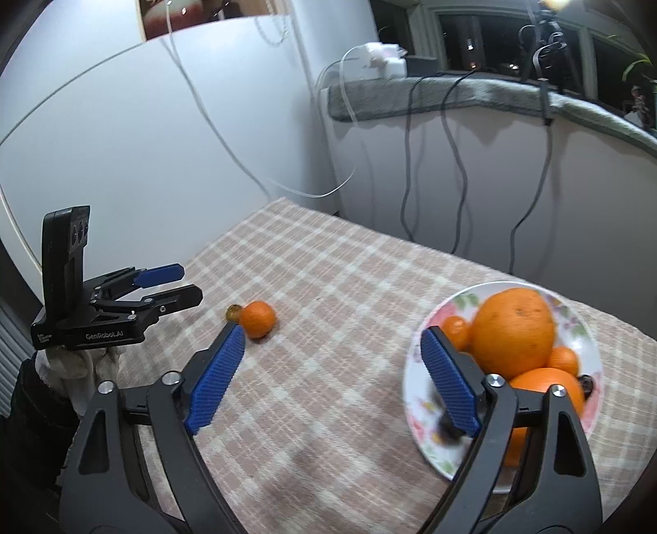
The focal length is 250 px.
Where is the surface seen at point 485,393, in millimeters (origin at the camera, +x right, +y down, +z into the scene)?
(51, 44, 63)

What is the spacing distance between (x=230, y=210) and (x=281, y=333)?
28.9 cm

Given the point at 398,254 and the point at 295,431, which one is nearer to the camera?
the point at 295,431

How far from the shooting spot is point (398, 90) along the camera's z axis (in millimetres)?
349

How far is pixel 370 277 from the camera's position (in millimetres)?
283

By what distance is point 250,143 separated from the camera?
0.421 meters

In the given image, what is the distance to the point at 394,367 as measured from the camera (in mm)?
197

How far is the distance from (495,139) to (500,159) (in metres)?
0.032

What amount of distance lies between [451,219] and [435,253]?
20.5cm

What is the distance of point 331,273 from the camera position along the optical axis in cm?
30.1

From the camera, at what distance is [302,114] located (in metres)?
0.477

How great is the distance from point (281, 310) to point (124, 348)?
25.6 centimetres

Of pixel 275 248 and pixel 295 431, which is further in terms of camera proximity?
pixel 275 248

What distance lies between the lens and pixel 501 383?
0.064m

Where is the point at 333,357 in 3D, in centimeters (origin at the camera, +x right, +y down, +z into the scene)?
(0.2, 8.9, 21.8)

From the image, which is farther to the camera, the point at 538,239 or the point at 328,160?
the point at 328,160

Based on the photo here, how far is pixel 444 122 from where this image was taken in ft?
1.113

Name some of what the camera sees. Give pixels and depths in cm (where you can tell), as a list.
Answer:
- dark glossy berry (586, 384)
- white floral-rimmed plate (575, 324)
- large bumpy orange (513, 333): 13.0 cm
